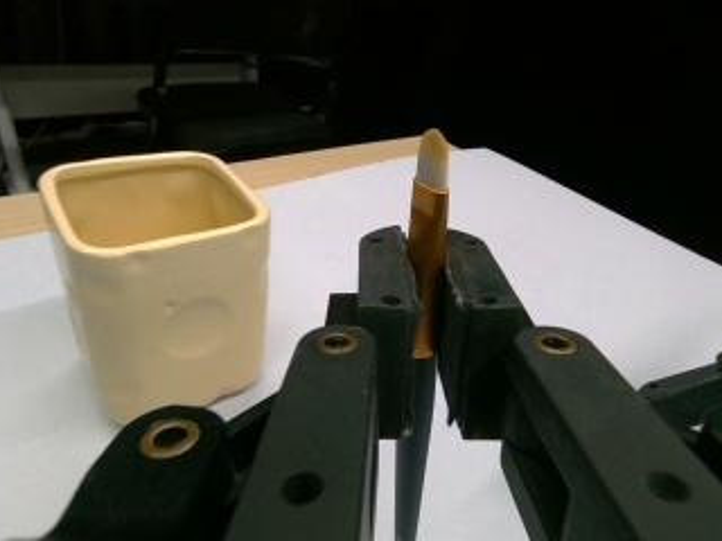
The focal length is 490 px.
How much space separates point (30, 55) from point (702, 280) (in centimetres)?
185.4

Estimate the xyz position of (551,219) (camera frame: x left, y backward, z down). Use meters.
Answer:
(-0.203, -0.509, -0.054)

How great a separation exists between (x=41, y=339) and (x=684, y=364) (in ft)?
1.40

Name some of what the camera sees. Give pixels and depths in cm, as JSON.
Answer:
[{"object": "cup", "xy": [156, 280], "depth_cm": 19.7}, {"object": "thin brush", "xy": [429, 213], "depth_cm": 9.7}]

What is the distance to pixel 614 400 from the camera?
60 mm

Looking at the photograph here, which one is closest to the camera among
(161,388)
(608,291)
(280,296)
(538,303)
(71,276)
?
(71,276)

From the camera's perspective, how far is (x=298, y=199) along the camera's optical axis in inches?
18.29

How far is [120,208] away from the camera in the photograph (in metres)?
0.25

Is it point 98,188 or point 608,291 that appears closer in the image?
point 98,188

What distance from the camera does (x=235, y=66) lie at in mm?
1667

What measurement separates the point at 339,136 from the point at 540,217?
36.10 inches

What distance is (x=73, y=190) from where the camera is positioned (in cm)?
23.2

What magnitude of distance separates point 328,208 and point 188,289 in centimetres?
26.3

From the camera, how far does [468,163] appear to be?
602 mm

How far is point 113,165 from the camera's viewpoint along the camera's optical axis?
0.782 feet

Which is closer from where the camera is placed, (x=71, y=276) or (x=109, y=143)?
(x=71, y=276)

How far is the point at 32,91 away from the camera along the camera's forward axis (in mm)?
1409

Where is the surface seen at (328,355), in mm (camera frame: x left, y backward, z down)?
(5, -72, 12)
